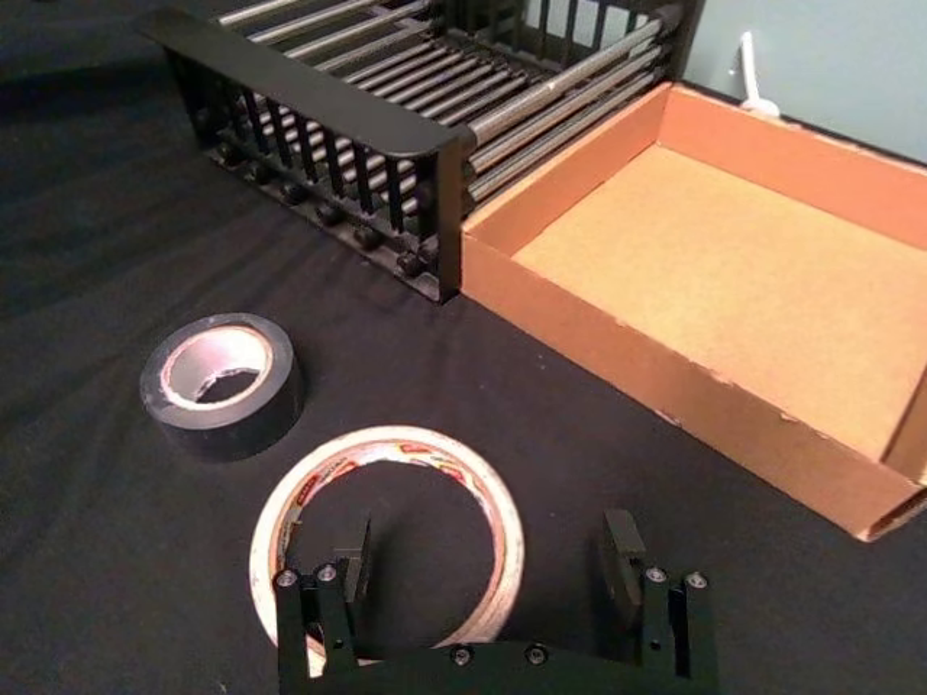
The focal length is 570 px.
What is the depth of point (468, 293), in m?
0.29
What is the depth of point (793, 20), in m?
0.39
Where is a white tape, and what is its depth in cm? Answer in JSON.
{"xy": [403, 445], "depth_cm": 22.6}
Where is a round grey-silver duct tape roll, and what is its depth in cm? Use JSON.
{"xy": [220, 384], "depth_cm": 25.1}
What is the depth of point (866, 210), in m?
0.32
